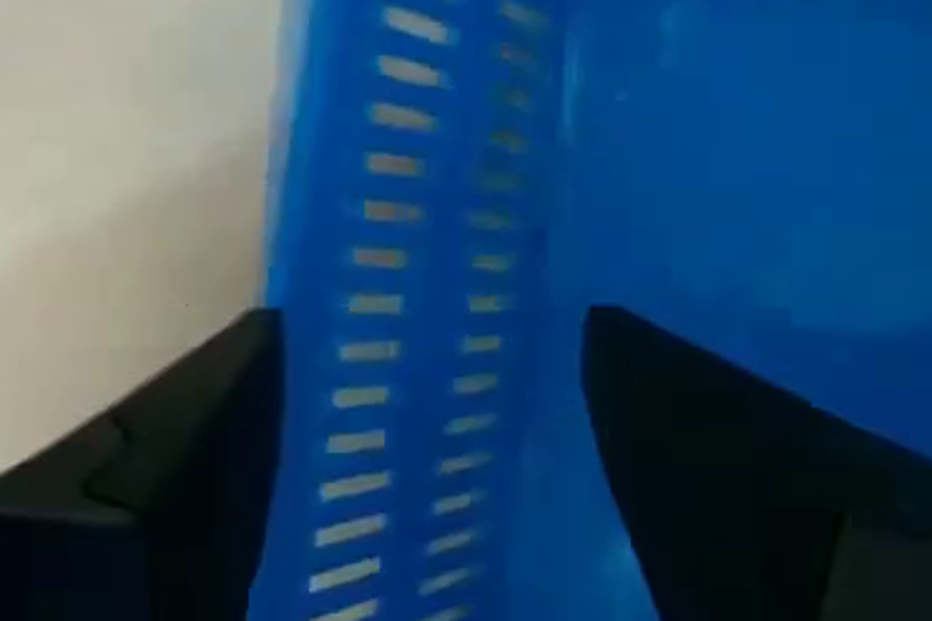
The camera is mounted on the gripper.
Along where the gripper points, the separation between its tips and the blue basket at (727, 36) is 3.6 centimetres.
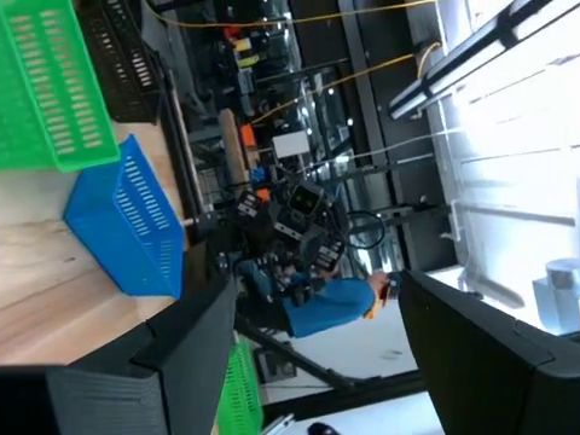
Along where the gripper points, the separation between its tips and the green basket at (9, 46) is 17.2 centimetres.
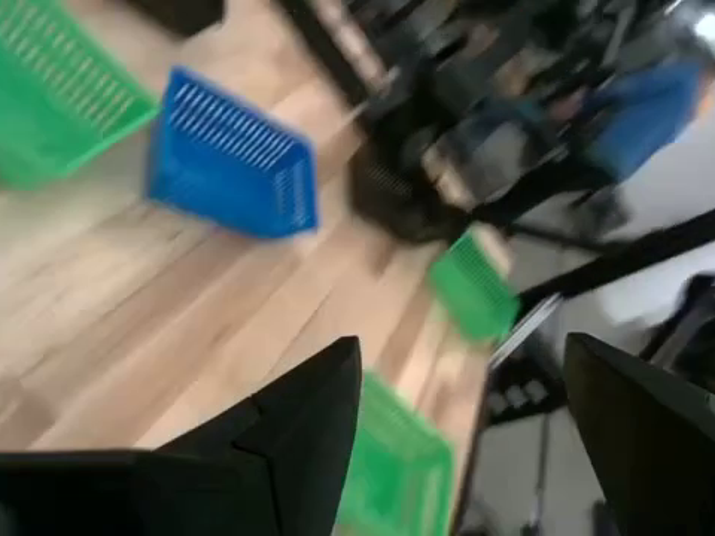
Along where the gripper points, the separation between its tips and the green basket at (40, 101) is 27.8 centimetres.
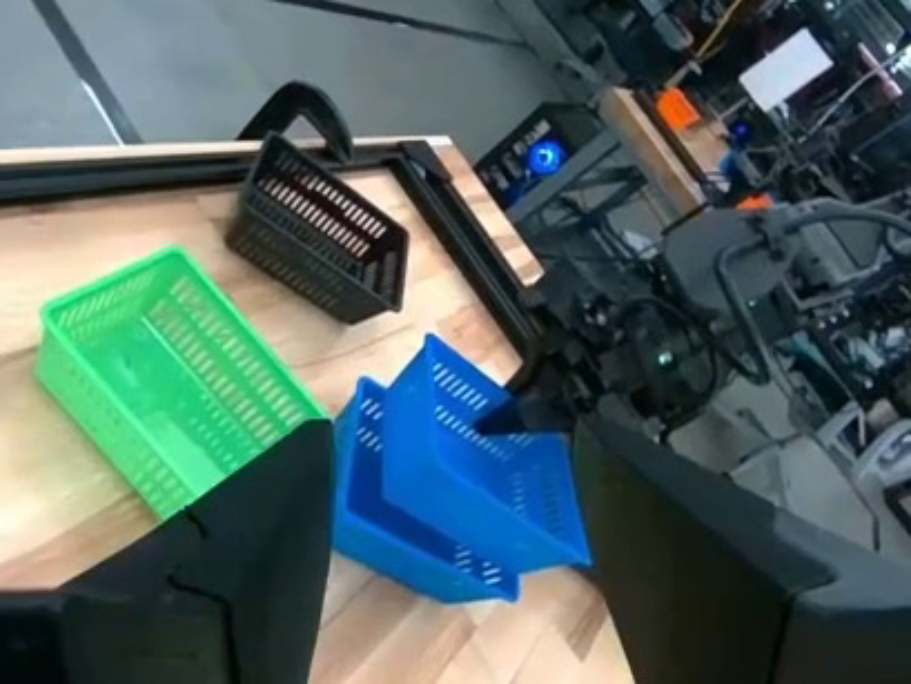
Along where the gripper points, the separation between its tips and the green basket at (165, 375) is 32.9 centimetres.
